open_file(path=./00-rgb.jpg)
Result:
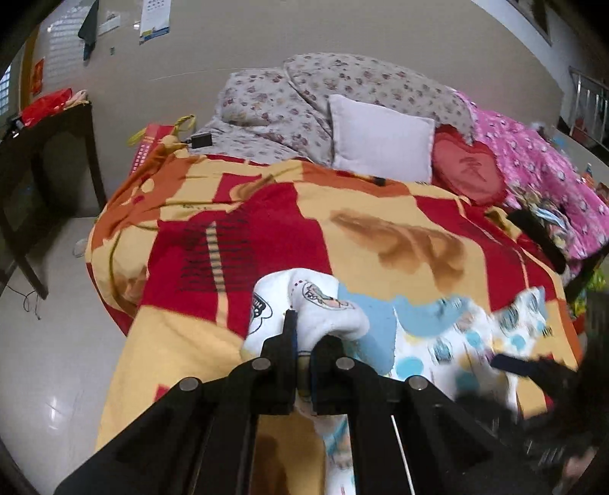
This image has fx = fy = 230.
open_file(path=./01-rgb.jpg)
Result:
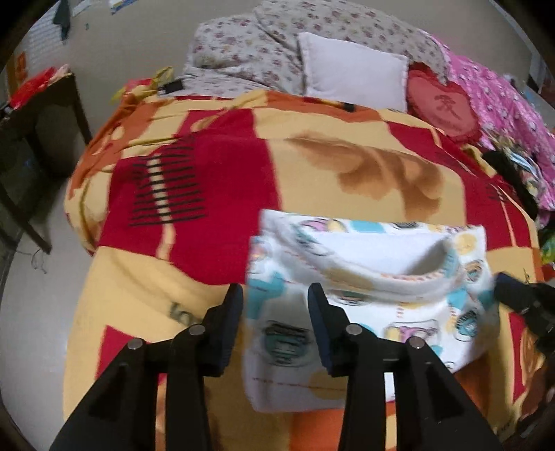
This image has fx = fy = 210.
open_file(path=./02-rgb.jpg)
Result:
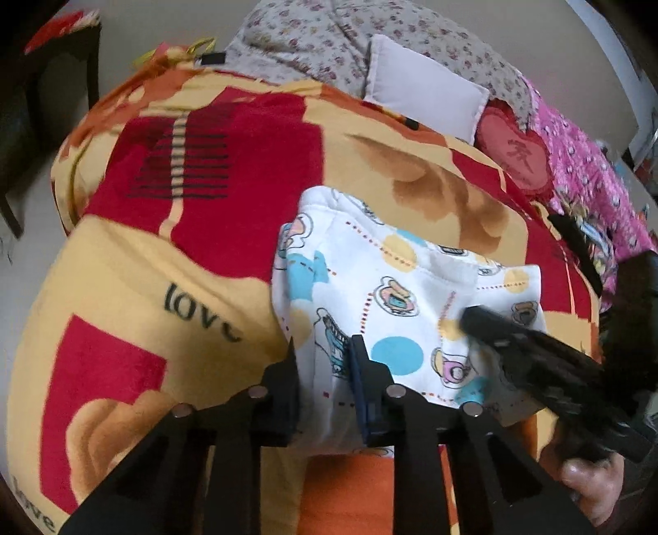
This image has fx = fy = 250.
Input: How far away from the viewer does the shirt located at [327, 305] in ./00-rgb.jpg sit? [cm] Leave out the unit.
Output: 10.6
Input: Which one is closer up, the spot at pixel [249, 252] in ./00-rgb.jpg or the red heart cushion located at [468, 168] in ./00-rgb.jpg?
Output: spot at pixel [249, 252] in ./00-rgb.jpg
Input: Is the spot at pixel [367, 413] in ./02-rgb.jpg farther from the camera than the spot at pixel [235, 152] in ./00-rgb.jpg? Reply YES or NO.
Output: NO
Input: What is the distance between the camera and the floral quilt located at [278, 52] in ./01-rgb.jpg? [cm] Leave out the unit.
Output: 53.0
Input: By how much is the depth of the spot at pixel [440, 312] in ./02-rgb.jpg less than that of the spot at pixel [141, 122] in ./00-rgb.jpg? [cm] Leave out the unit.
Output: 74.2
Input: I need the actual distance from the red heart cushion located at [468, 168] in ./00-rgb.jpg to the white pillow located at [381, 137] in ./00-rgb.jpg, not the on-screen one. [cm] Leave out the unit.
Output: 39.0
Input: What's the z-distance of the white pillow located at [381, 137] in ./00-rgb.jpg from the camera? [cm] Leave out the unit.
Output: 65.8
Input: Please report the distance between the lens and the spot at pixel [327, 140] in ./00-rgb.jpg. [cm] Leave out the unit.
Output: 70.9
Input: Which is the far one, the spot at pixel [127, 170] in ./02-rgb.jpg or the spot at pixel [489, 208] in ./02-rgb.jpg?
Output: spot at pixel [489, 208] in ./02-rgb.jpg
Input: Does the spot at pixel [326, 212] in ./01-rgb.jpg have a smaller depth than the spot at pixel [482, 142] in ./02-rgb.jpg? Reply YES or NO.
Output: YES
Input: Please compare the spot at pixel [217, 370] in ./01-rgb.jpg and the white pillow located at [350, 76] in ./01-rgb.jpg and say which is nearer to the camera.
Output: spot at pixel [217, 370] in ./01-rgb.jpg
